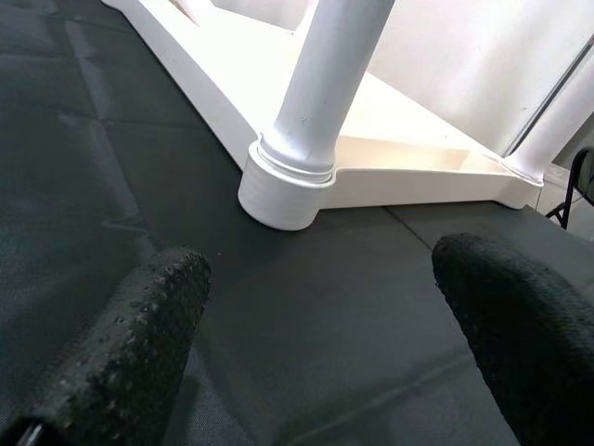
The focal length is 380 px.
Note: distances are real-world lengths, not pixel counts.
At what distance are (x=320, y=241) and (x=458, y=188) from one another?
0.203m

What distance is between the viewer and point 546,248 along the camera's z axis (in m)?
0.401

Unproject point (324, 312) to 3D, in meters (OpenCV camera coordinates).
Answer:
(0.012, 0.047, 0.199)

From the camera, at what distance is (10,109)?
0.236m

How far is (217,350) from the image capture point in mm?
156

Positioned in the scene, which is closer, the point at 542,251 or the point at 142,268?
the point at 142,268

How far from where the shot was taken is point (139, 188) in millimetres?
223

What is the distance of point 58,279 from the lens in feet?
0.502

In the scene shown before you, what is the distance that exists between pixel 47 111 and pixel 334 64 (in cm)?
19.7

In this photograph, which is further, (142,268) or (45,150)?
(45,150)

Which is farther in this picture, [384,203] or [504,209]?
[504,209]

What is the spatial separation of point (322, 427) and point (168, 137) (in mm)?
230

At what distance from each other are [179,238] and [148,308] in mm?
140

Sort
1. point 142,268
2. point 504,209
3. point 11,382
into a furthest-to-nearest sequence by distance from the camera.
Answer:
1. point 504,209
2. point 11,382
3. point 142,268

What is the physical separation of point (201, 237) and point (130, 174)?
66 millimetres

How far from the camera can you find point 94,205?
196mm

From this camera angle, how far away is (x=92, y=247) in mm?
173

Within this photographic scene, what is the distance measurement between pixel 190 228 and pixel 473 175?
0.958 ft

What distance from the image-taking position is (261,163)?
21.8cm

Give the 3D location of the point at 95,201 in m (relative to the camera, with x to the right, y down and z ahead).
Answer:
(-0.109, -0.011, 0.199)

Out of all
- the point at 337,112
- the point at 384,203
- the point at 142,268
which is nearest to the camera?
the point at 142,268

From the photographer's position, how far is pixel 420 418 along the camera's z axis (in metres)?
0.168

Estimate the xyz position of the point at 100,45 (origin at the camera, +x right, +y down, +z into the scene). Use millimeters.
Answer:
(-211, -185, 395)
